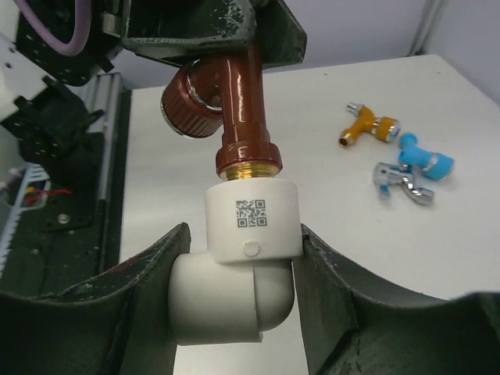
If I push the orange faucet at column 384, row 128 from its right side, will it move toward the centre or away from the centre of the photo?
(a) toward the centre
(b) away from the centre
a
Would the centre of the photo get closer to the orange faucet at column 384, row 128 if the orange faucet at column 384, row 128 were nudged slightly rightward?
(a) no
(b) yes
a
If the white elbow fitting is dragged toward the light blue faucet at column 436, row 166, which side of the white elbow fitting leads, left or right?
(a) right
(b) left
a
If the light blue faucet at column 436, row 166 is towed to the left on screen, is it being pulled toward the white elbow fitting?
(a) no
(b) yes
b
